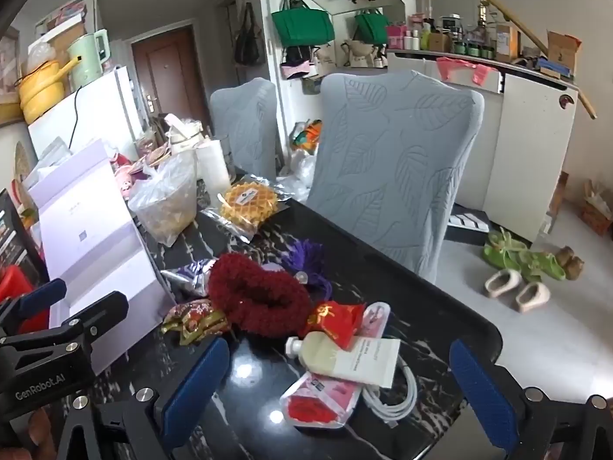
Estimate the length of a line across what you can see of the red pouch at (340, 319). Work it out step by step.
True size: about 4.5 cm
Endpoints: (316, 307), (357, 329)
Size in the image = sqrt((357 - 316)^2 + (329 - 307)^2) = 47 px
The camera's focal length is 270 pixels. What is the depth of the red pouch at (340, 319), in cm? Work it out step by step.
Distance = focal length * true size / size in the image = 270 * 4.5 / 47 = 25.9 cm
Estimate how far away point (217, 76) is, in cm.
263.6
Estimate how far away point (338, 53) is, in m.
1.89
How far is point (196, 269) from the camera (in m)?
0.31
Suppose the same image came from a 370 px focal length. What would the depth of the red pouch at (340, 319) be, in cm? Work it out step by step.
Distance = focal length * true size / size in the image = 370 * 4.5 / 47 = 35.4 cm
